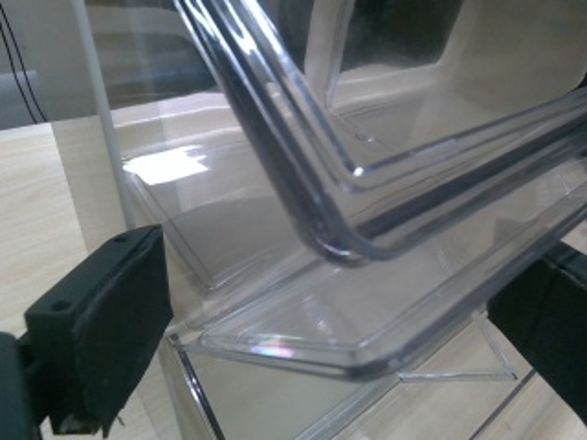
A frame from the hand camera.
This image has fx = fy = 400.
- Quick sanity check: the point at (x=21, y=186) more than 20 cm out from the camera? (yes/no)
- Yes.
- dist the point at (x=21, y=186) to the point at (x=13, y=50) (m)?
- 1.236 m.
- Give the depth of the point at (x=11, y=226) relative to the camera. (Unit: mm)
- 292 mm.
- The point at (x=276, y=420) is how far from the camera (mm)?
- 220 mm.
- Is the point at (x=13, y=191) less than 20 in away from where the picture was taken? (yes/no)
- Yes.
